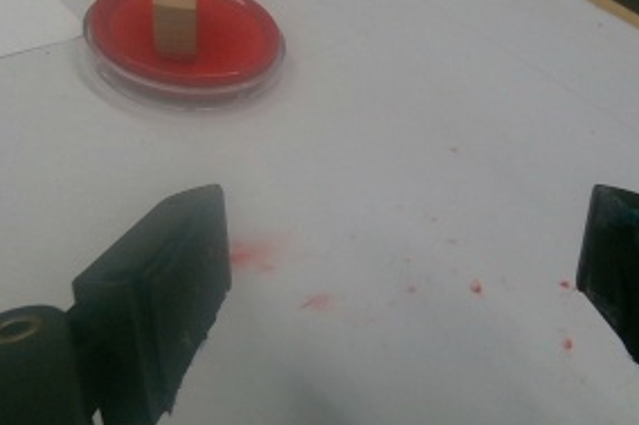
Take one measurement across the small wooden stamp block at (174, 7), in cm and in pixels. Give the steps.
True size ≈ 1.5 cm
Edge pixels: (154, 7), (196, 7)
Size in pixels = 196 - 154 = 42 px
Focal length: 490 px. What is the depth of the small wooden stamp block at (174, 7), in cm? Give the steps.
Distance from the camera = focal length · true size / size in pixels = 490 · 1.5 / 42 = 17.5 cm
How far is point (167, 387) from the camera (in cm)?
7.0
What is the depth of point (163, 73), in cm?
18.2
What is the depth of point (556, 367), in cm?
16.6
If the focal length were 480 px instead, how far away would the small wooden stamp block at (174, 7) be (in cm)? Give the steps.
Distance from the camera = focal length · true size / size in pixels = 480 · 1.5 / 42 = 17.1 cm
